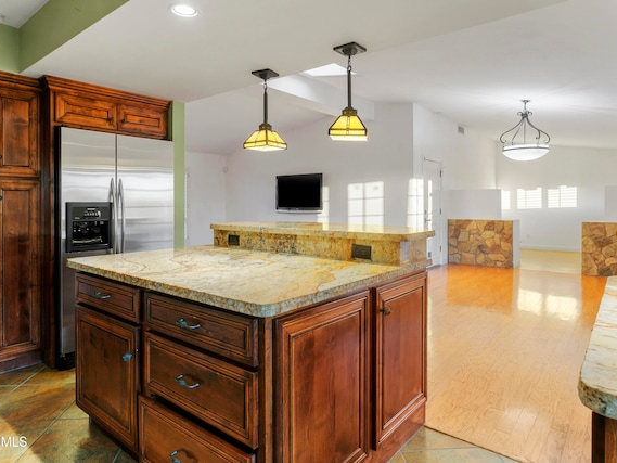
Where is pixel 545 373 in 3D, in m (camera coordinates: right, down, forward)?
(1.63, 0.98, 2.89)

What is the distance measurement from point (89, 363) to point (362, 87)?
16.6ft

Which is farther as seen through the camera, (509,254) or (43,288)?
(509,254)

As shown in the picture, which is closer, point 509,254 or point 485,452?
point 485,452

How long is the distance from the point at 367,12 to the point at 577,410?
244 cm

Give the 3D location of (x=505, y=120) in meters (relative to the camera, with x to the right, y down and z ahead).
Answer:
(3.50, -1.96, 7.46)

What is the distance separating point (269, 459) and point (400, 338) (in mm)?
871

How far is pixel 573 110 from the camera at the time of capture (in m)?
5.85

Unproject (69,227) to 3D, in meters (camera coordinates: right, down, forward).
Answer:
(-1.75, -0.03, 2.98)

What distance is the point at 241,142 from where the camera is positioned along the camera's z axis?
853cm

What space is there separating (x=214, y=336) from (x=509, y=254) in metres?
7.23

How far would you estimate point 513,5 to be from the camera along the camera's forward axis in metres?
1.99

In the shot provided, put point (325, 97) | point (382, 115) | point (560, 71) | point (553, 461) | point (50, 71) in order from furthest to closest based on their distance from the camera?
point (382, 115) → point (325, 97) → point (560, 71) → point (50, 71) → point (553, 461)

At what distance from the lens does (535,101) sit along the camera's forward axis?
18.4ft

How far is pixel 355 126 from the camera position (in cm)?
277

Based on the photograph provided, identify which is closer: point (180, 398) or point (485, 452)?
point (180, 398)

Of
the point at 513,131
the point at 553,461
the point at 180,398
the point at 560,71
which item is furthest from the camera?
the point at 513,131

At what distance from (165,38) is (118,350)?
1694 mm

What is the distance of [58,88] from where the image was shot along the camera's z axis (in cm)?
296

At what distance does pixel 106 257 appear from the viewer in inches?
90.9

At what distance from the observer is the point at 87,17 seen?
2164 mm

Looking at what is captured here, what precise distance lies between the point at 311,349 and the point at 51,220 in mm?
2471

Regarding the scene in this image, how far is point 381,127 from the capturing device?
703 cm
